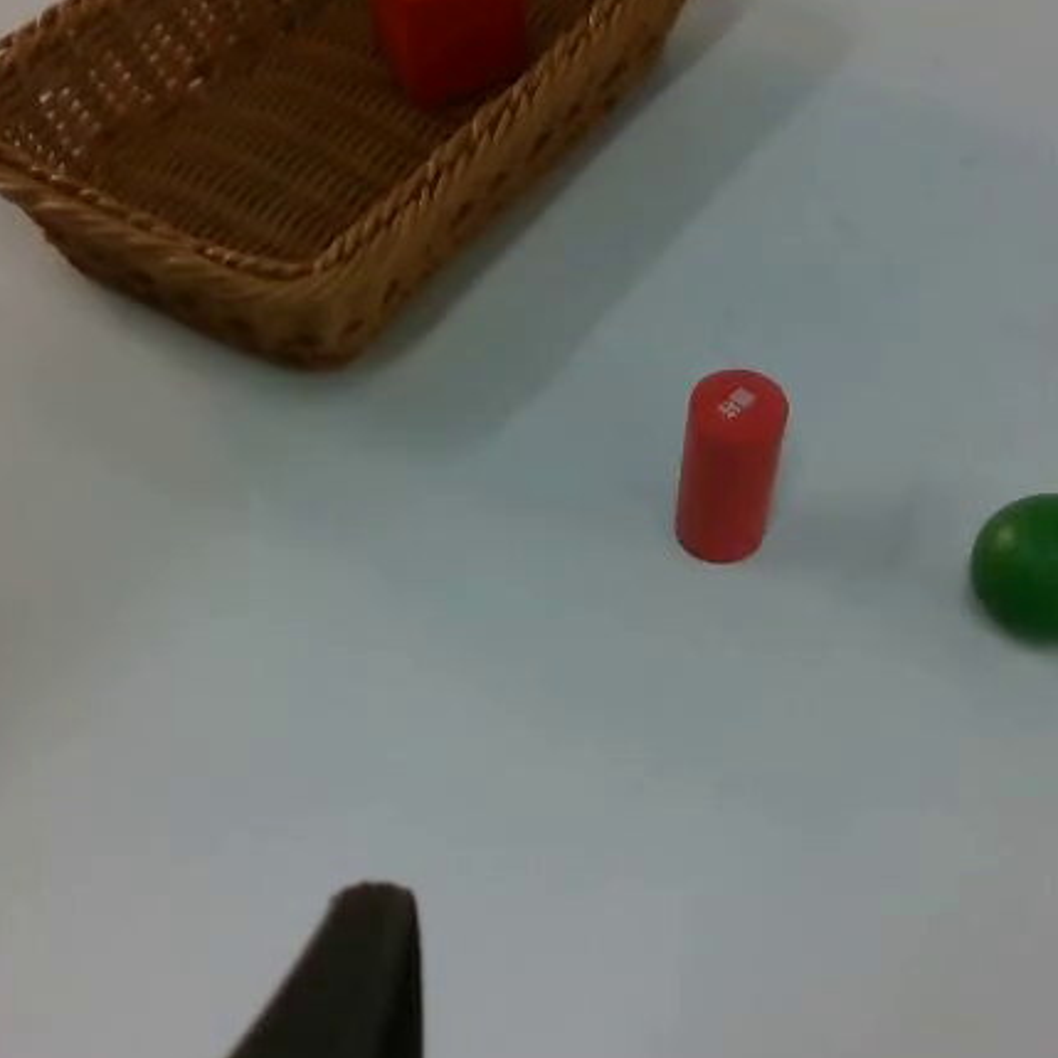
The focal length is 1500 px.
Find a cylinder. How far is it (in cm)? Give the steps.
Location: (726, 467)
Edge pixels: (682, 459), (775, 473)
Apparent size = sqrt((775 - 682)^2 + (473 - 459)^2) = 94 px
Actual size: about 2.7 cm
Distance from the camera = focal length * actual size / apparent size = 1500 * 2.7 / 94 = 43.1 cm
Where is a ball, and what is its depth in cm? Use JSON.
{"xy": [1051, 568], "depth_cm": 42.3}
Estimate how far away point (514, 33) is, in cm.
57.8
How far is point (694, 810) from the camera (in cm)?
42.4
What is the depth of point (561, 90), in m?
0.531
